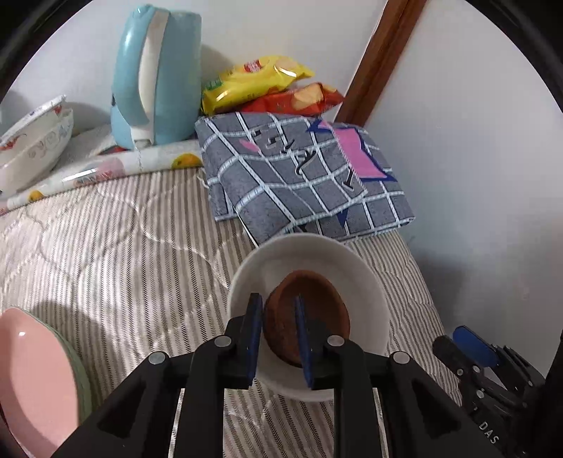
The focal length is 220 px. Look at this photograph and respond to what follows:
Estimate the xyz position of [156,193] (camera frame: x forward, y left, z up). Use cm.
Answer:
(21.9, 14.2, 6.0)

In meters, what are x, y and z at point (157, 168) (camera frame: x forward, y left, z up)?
(0.225, 0.149, 0.094)

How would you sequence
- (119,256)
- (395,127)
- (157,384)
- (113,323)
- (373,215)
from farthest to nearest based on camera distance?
(395,127), (373,215), (119,256), (113,323), (157,384)

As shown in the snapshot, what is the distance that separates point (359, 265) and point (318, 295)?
0.049m

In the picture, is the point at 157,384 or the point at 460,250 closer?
the point at 157,384

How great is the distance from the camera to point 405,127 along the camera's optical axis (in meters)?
0.348

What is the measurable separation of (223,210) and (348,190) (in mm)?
155

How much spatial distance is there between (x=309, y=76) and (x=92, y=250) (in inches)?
14.57

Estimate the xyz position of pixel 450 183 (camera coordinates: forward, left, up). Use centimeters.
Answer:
(29.1, -31.4, 11.3)

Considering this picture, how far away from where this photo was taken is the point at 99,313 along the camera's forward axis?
0.137 m

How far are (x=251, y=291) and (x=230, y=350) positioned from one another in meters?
0.071

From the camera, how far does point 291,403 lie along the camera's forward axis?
145mm

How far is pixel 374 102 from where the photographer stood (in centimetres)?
39.1

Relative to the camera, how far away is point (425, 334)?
0.701 ft

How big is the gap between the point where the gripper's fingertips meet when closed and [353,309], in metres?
0.075

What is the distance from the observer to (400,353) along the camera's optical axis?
65 mm

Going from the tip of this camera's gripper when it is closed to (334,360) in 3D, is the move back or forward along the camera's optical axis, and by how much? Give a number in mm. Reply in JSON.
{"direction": "back", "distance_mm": 62}

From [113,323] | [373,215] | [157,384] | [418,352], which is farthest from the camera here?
[373,215]

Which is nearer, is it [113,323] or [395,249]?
[113,323]

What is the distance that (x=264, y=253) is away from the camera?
0.495ft

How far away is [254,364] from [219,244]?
152 millimetres

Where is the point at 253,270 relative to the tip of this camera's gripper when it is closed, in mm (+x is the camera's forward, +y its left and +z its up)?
(14, 16, 18)

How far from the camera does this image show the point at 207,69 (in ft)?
0.934

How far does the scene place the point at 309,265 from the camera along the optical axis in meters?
0.175

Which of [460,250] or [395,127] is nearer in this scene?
[460,250]

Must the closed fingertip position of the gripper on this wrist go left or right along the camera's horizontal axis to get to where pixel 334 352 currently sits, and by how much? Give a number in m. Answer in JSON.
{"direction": "right", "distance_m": 0.020}

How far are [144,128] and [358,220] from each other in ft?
0.979
